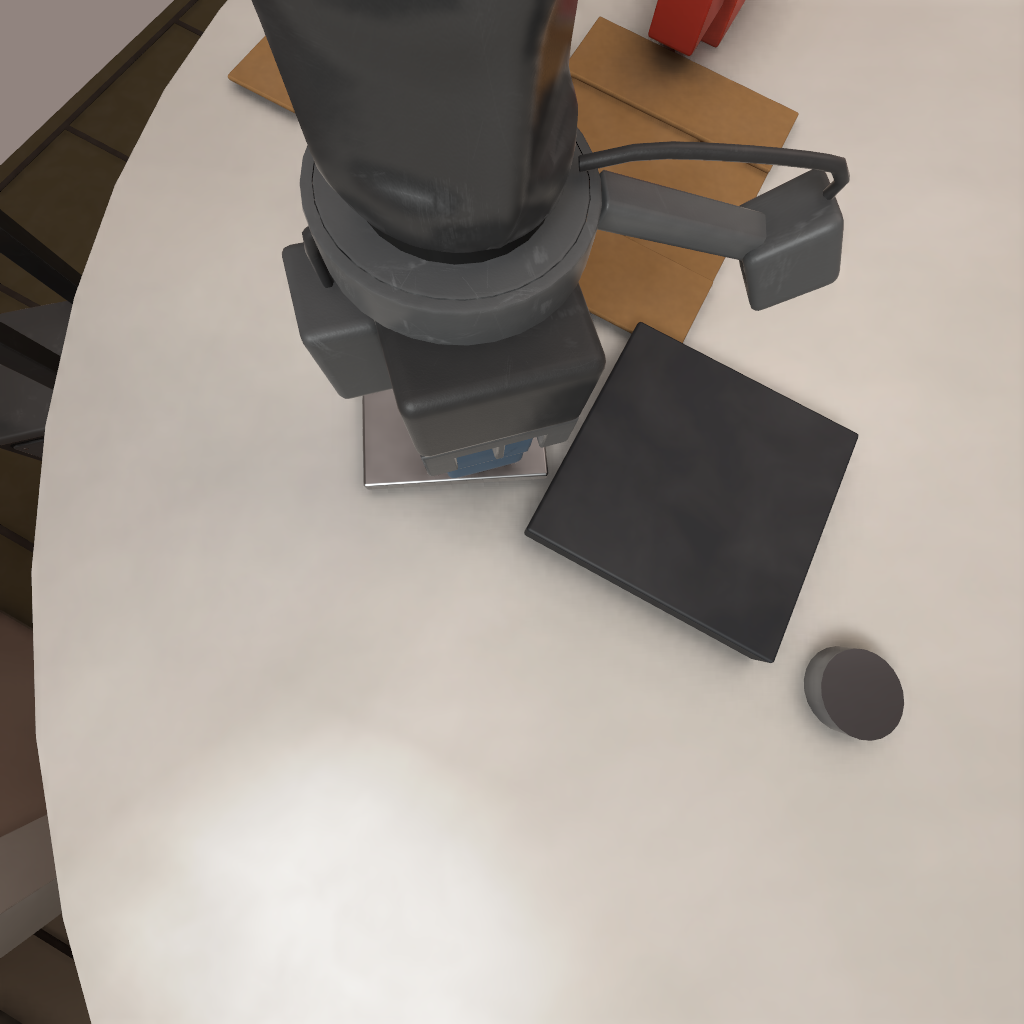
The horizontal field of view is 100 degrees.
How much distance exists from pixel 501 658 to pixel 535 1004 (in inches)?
5.87

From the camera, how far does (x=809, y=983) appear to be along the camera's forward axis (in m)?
0.201

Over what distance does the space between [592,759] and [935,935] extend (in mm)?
185

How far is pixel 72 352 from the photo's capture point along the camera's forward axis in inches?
9.42

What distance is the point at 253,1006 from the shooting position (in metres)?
0.186

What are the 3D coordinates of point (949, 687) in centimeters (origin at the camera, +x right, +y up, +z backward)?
(23.8, -9.5, -23.3)

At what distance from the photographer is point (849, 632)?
0.773 ft

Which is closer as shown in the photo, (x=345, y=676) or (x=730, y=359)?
(x=345, y=676)

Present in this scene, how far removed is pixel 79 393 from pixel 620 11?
1.478 ft

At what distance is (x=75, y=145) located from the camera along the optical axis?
3.661 ft

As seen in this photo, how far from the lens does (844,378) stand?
0.880 ft

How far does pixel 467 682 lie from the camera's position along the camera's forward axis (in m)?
0.218

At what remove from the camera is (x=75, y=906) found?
7.42 inches

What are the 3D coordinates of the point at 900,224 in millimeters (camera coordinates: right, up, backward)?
(268, 198, -296)

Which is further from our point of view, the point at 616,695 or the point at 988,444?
the point at 988,444

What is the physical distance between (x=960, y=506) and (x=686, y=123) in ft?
0.998

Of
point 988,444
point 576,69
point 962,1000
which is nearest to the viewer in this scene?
point 962,1000

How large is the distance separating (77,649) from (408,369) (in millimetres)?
239

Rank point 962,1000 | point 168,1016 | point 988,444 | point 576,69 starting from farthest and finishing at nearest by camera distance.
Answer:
point 576,69 > point 988,444 > point 962,1000 > point 168,1016

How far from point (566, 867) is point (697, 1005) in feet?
0.270

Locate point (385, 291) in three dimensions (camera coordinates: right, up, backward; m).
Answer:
(-0.027, 0.047, -0.092)

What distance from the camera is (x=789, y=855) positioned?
211 mm

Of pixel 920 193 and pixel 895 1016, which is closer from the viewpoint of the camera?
pixel 895 1016
